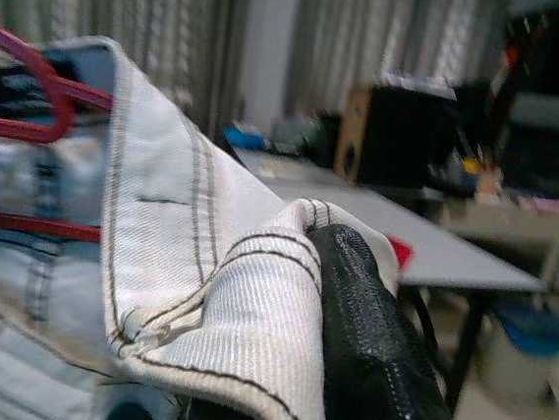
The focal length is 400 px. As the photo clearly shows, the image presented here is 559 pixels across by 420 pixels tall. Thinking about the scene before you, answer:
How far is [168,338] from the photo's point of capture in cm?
7.4

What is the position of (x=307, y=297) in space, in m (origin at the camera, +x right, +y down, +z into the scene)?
(0.004, 0.014, 0.062)

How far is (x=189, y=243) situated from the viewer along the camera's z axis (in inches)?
4.61

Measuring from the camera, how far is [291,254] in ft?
0.22

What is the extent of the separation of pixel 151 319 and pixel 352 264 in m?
0.04

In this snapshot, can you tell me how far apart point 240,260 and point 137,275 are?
3.8 centimetres

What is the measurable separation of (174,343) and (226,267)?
15 mm

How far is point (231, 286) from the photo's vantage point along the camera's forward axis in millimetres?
63

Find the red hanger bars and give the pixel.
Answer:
(15,130)

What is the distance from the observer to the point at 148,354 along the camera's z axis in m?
0.06

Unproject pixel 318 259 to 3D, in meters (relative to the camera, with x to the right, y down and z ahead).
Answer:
(0.007, 0.009, 0.072)

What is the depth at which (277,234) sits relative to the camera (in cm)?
7.0

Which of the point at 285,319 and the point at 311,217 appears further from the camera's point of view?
the point at 311,217

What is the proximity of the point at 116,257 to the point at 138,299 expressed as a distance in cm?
1.5

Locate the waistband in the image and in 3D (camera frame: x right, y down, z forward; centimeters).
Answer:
(222, 278), at (-1.0, 1.1, 6.5)

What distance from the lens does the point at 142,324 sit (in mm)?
77

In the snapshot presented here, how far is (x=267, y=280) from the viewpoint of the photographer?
0.06 meters
